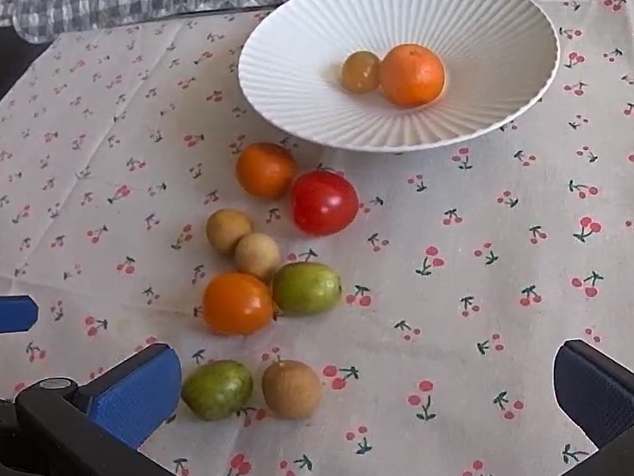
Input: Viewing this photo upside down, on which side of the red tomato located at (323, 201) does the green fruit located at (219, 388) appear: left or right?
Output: Right
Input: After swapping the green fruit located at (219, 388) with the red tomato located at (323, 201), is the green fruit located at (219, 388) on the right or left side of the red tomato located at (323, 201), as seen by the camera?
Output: Right
